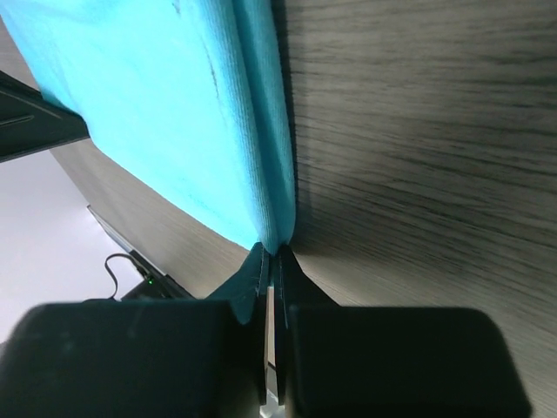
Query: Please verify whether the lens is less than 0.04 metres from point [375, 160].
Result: no
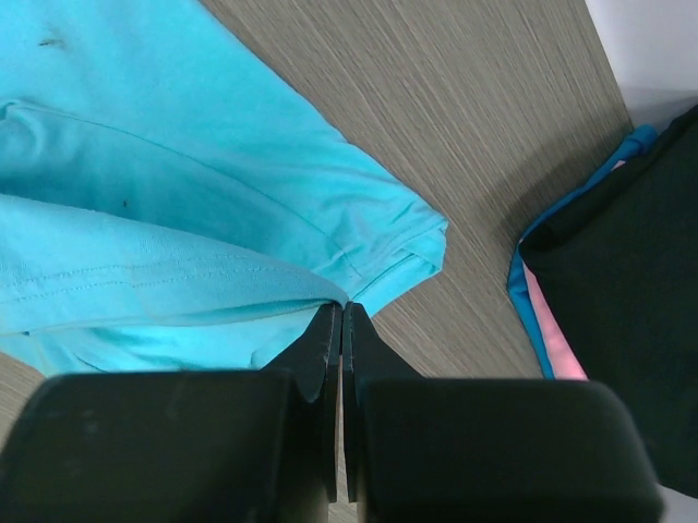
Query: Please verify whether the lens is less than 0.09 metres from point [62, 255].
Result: no
